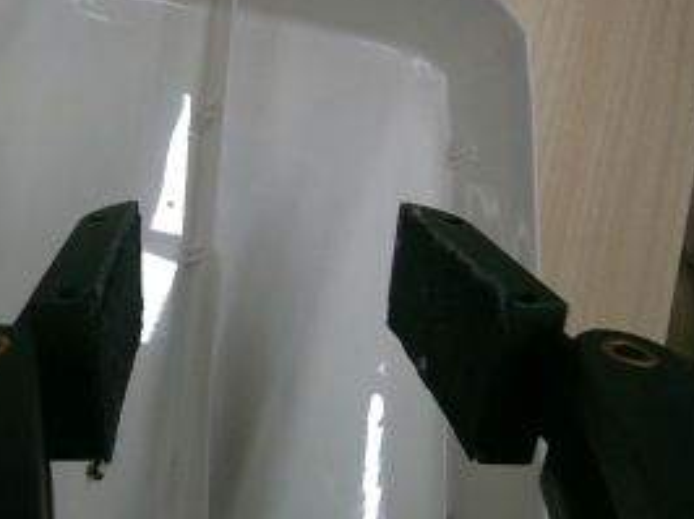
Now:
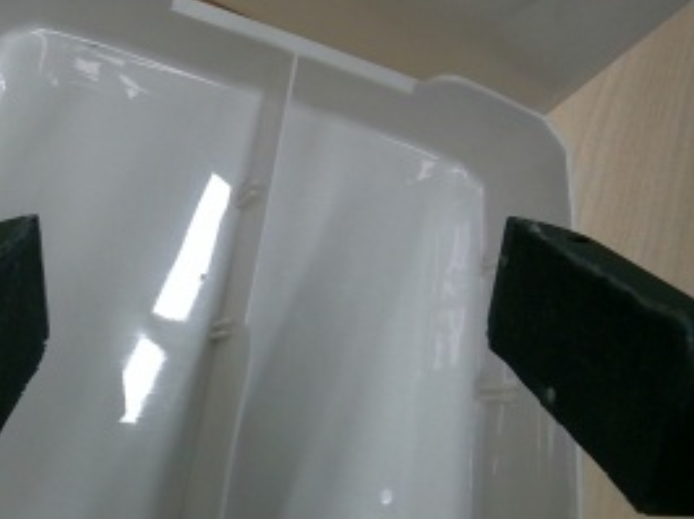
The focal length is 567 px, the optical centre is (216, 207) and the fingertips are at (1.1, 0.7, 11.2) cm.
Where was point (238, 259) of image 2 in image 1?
[202, 184]
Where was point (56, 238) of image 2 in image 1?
[19, 186]
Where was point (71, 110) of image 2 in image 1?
[11, 48]
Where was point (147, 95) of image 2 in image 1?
[89, 22]
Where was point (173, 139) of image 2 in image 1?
[121, 66]
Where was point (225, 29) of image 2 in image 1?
out of view
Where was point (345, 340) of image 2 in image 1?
[316, 248]
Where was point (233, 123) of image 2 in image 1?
[182, 41]
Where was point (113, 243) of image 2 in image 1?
[76, 182]
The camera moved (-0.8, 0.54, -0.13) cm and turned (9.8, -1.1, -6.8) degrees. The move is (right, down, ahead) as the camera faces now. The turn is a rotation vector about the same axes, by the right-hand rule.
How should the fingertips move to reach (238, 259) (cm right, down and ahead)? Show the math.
Same point in image 1: (202, 184)
Lens distortion: small
Corrected for the turn = (202, 184) rotated by (-9.8, 1.1, 6.8) degrees = (210, 280)
Shift in x = 210 - 238 = -28 px
Pixels from centre = 210 - 216 = -6 px
Depth = (focal length × move right - pixels from centre × move ahead) / shift = (567 × (-0.8) - (-6) × (-0.13)) / (-28) = (-453.6 - 0.78) / (-28) = -454.38 / (-28) = 16.2 cm
Right of the camera = (x - centre x) × depth / focal length = (238 - 216) × 16.2 / 567 = 0.6 cm
Down from the camera = (y - centre y) × depth / focal length = (259 - 207) × 16.2 / 567 = 1.5 cm
From the fingertips = (right, down, depth) - fingertips = (0.6, 1.5, 16.2) - (1.1, 0.7, 11.2) = (-0.5, 0.8, 5.0) cm
Between the fingers? no
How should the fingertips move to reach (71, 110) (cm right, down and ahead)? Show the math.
Same point in image 1: (11, 48)
Lens distortion: small
Corrected for the turn = (11, 48) rotated by (-9.8, 1.1, 6.8) degrees = (44, 128)
Shift in x = 44 - 71 = -27 px
Pixels from centre = 44 - 216 = -172 px
Depth = (focal length × move right - pixels from centre × move ahead) / shift = (567 × (-0.8) - (-172) × (-0.13)) / (-27) = (-453.6 - 22.36) / (-27) = -475.96 / (-27) = 17.6 cm
Right of the camera = (x - centre x) × depth / focal length = (71 - 216) × 17.6 / 567 = -4.5 cm
Down from the camera = (y - centre y) × depth / focal length = (110 - 207) × 17.6 / 567 = -3.0 cm
From the fingertips = (right, down, depth) - fingertips = (-4.5, -3.0, 17.6) - (1.1, 0.7, 11.2) = (-5.6, -3.7, 6.4) cm
Between the fingers? no
